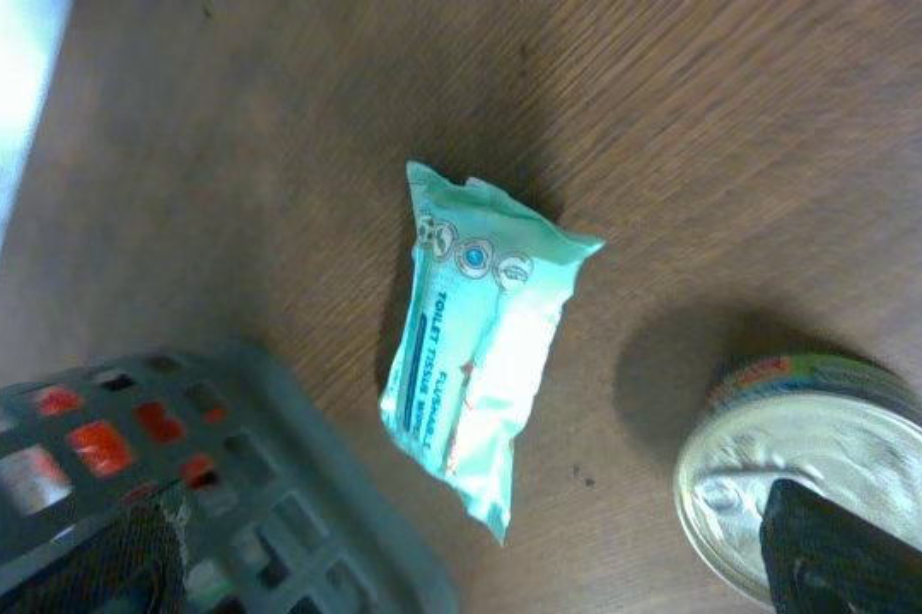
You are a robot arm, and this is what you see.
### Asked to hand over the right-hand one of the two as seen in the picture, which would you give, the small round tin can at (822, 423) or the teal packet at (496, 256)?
the small round tin can

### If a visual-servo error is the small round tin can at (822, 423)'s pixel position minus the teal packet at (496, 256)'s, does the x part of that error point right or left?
right

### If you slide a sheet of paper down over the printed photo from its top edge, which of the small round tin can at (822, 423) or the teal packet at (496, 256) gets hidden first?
the teal packet

